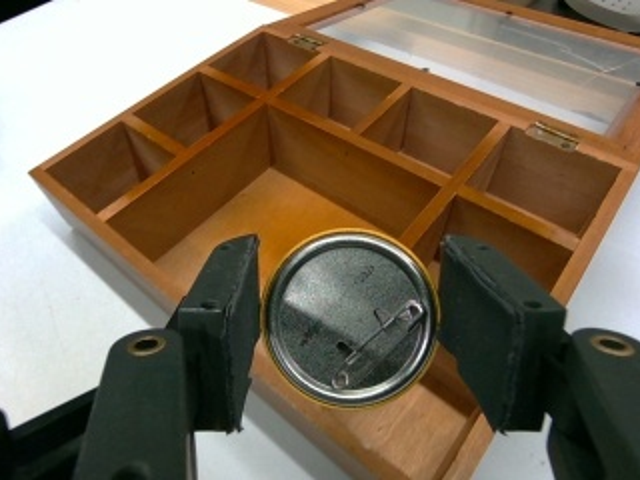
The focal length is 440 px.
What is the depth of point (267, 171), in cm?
29.8
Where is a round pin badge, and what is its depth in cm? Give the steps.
Location: (351, 303)
Endpoints: (263, 319), (439, 319)
Size in pixels = 439 − 263 = 176 px
Real size ≈ 3.7 cm
Depth = focal length × real size ÷ size in pixels = 440 × 3.7 ÷ 176 = 9.2 cm
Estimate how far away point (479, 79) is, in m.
0.344
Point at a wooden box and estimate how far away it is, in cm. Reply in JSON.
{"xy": [307, 137], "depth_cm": 25.7}
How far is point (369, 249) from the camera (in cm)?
9.4
